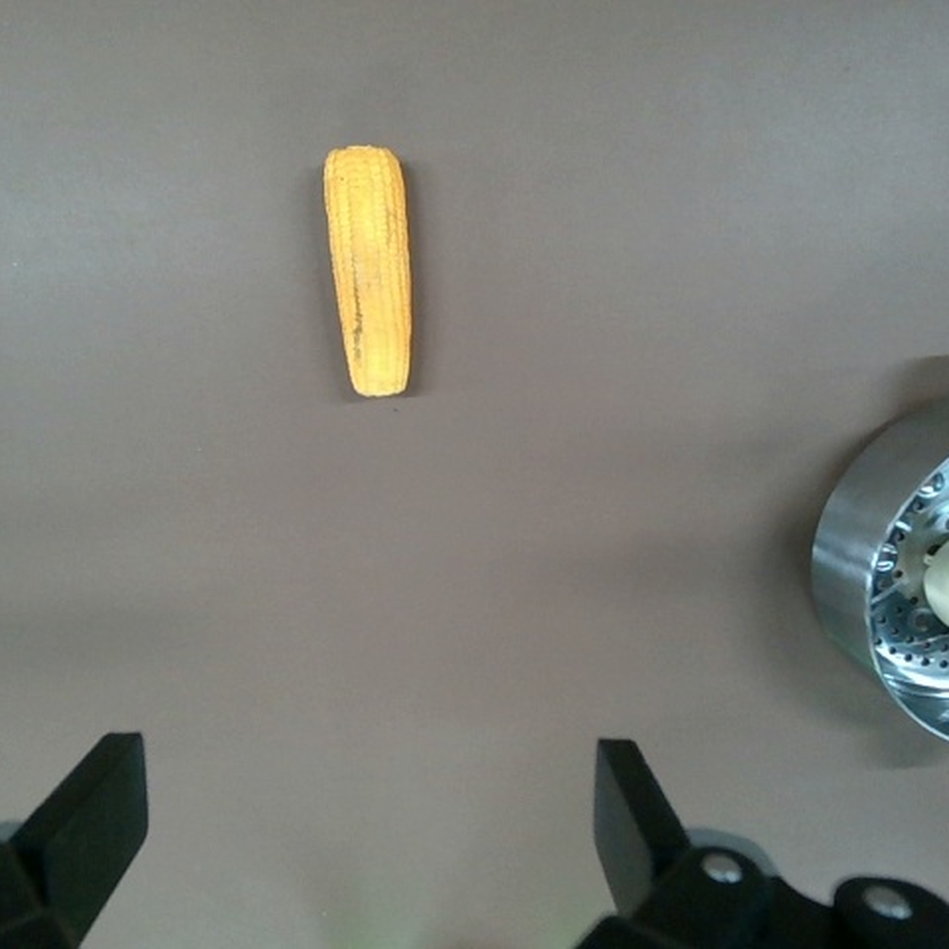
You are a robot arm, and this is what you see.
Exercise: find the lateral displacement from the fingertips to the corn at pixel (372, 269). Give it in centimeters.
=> left: 2.0 centimeters
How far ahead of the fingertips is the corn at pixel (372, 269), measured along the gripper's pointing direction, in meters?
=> approx. 0.326 meters
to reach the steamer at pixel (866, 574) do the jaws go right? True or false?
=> true
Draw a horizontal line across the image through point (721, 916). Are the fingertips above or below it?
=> above
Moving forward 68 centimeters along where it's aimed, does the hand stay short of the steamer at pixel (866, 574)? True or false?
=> false
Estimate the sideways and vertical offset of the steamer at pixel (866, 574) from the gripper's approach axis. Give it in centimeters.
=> right: 29.1 centimeters and down: 3.8 centimeters
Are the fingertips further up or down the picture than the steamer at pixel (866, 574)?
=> down
